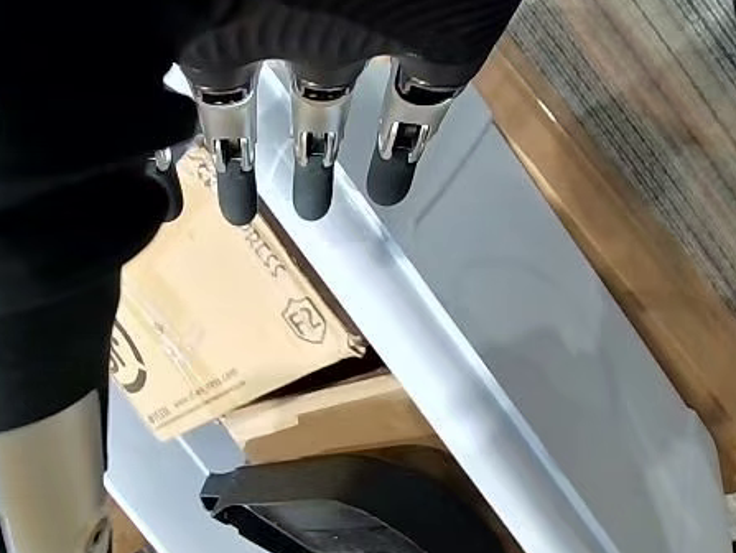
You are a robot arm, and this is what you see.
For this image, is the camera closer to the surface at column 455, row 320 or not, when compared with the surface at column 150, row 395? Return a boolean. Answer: true
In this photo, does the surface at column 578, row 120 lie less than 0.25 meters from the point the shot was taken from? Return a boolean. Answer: false
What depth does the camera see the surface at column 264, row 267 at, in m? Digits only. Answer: 0.262
